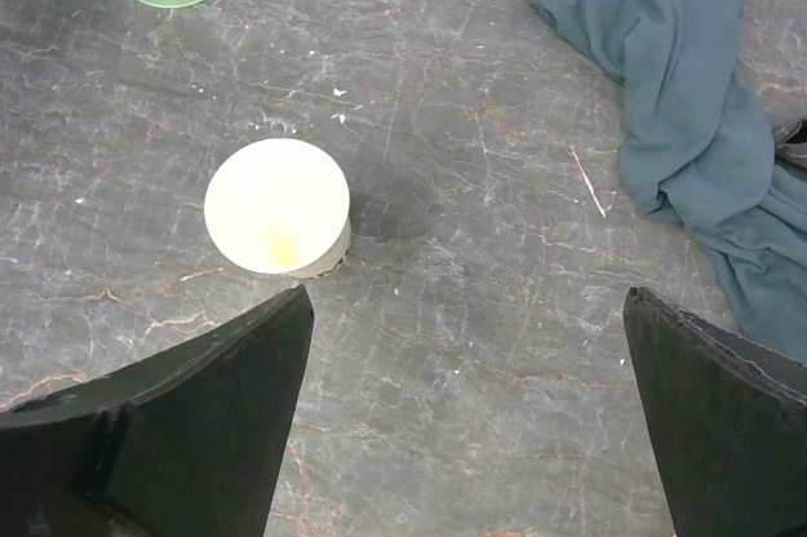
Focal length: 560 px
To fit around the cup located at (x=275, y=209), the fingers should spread 0.09 meters.
